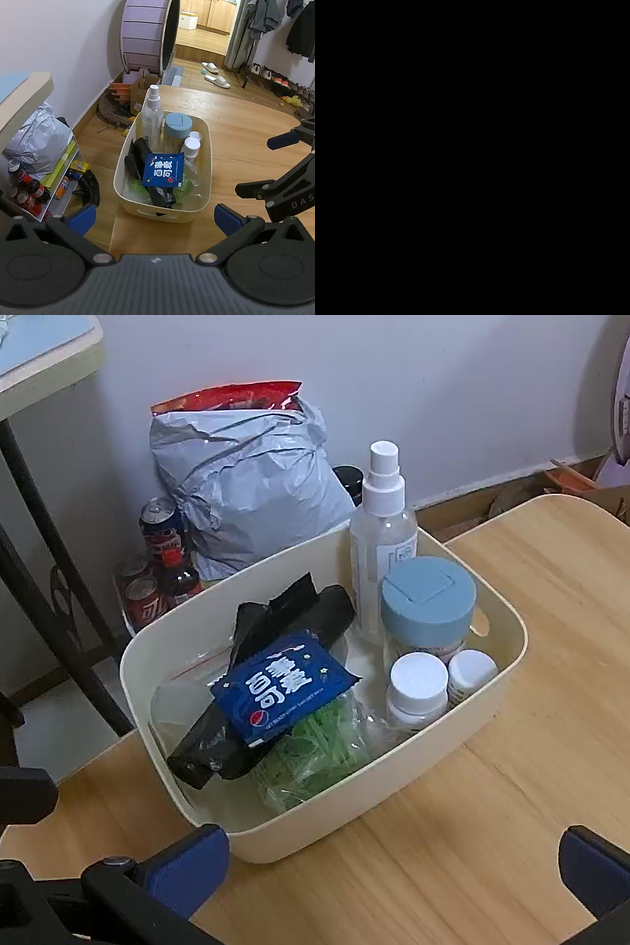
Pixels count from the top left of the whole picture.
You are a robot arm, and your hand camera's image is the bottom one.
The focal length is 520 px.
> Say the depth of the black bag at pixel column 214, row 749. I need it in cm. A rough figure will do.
24 cm.
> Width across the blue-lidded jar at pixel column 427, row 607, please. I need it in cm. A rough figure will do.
5 cm.
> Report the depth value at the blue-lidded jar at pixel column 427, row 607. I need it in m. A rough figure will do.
0.25 m.
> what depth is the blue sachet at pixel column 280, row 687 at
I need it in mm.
259 mm.
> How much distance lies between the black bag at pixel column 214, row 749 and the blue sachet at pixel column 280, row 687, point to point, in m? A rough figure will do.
0.05 m.
